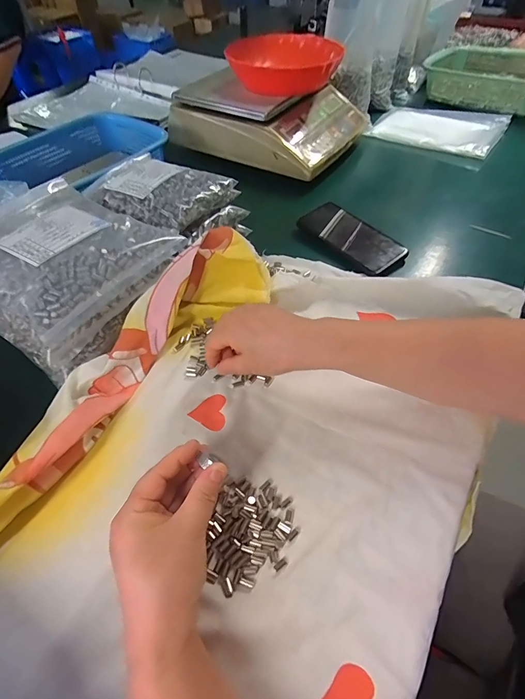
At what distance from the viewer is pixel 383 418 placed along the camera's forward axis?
0.368 metres

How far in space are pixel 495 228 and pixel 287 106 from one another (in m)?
0.407

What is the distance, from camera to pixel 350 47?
80.4 cm

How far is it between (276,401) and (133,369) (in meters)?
0.161

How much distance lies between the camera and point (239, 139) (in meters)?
0.651

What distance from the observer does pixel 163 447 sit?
1.163 ft

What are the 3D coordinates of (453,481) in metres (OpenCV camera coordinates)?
(0.170, 0.118, 0.325)

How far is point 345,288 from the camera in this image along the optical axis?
464mm

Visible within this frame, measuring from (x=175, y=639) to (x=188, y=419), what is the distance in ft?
0.635

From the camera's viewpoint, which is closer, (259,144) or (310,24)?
(259,144)

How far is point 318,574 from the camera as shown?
0.926 ft

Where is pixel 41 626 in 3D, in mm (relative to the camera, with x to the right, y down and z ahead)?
(-160, 201, 264)

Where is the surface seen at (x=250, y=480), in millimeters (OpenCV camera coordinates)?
(-10, 118, 329)

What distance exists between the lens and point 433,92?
88.6cm

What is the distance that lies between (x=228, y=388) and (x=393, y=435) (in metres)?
0.174

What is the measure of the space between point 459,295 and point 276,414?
0.266 meters

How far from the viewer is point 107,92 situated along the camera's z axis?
0.938 metres

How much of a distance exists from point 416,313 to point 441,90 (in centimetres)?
74.7

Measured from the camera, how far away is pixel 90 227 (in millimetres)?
399

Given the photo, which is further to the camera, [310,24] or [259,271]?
[310,24]

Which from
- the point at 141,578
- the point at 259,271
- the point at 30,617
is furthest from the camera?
the point at 259,271

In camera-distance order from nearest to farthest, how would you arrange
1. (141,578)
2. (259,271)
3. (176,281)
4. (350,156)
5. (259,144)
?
1. (141,578)
2. (176,281)
3. (259,271)
4. (259,144)
5. (350,156)

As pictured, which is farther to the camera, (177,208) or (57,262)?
(177,208)
